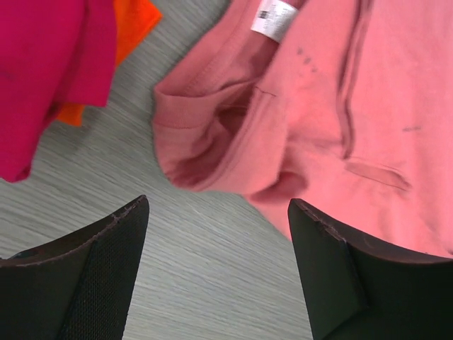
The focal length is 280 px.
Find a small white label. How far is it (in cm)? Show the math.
Position in the image: (276, 14)
Edges: (257, 11), (289, 25)
Size in pixels = sqrt((289 - 257)^2 + (25 - 11)^2) = 35 px
Physical size: about 2.7 cm
Distance from the camera = focal length * physical size / size in pixels = 280 * 2.7 / 35 = 21.6 cm
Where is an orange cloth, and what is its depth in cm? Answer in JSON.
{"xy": [137, 15], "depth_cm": 15.5}
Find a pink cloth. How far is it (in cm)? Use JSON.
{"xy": [59, 44], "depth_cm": 11.4}
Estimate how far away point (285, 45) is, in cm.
20.2
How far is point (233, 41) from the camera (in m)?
0.195
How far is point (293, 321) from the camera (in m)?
0.288
